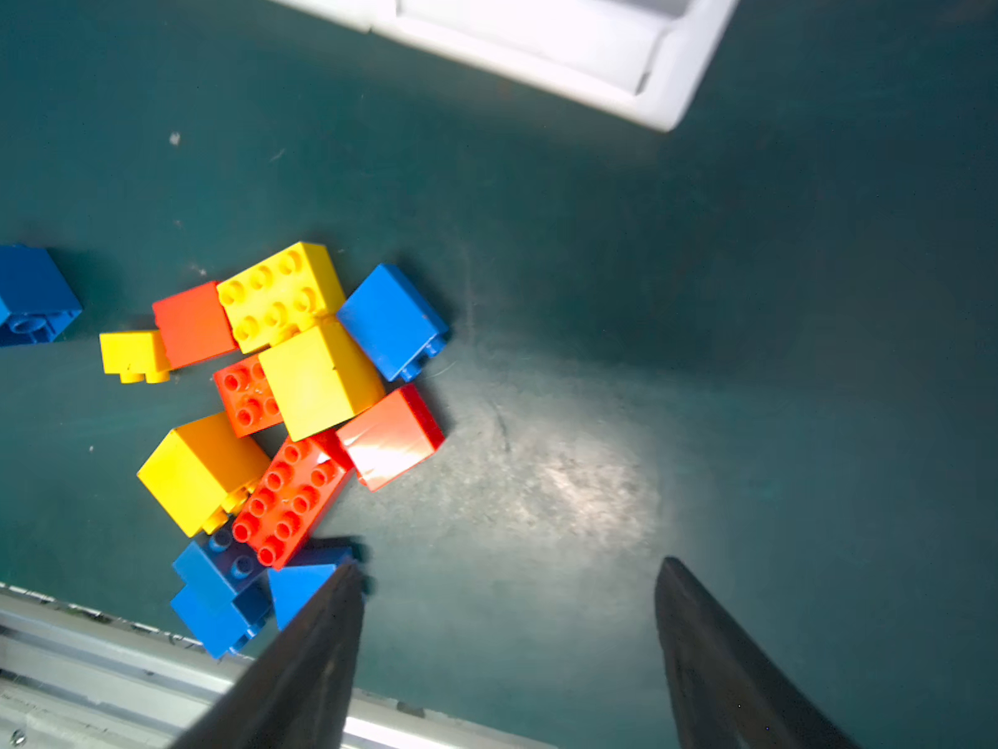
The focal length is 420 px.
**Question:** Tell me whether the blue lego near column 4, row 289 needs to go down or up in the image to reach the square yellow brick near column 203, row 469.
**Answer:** down

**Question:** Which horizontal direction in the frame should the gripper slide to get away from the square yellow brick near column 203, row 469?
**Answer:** right

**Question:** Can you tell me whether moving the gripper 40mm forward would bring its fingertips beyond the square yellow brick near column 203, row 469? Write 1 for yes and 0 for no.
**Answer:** 0

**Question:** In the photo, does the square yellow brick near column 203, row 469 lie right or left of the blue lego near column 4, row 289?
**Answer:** right

